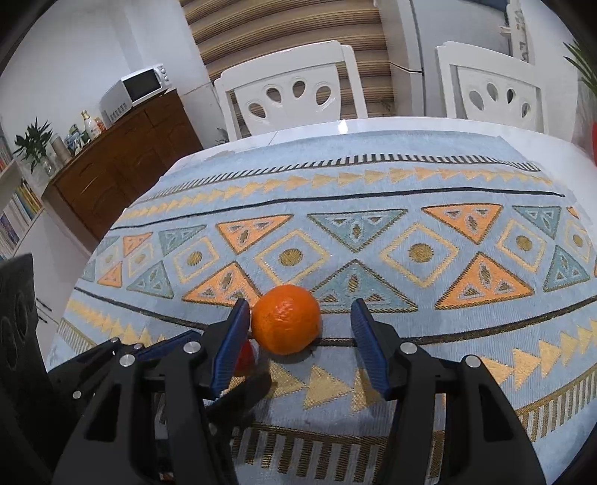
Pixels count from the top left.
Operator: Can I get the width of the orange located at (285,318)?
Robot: The real width of the orange located at (285,318) is roughly 40 mm.
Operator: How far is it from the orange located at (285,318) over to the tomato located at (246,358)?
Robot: Straight-line distance, the orange located at (285,318) to the tomato located at (246,358): 41 mm.
